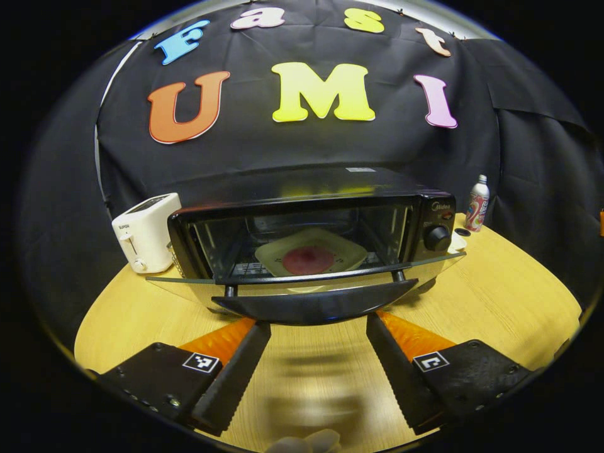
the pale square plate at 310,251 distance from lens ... 30.1 centimeters
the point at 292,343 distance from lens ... 21.1 centimeters
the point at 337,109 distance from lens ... 50.6 centimeters
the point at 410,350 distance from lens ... 7.4 centimeters
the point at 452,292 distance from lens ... 24.2 centimeters
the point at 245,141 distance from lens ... 51.6 centimeters
